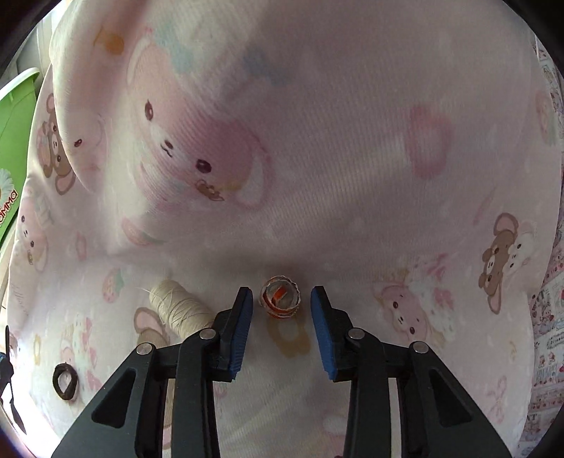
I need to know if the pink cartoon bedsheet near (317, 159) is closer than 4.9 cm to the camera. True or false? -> False
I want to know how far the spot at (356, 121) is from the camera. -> 5.5 cm
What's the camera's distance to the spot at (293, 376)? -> 10.2 cm
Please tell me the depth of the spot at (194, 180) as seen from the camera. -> 7.6 cm
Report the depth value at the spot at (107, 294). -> 12.9 cm
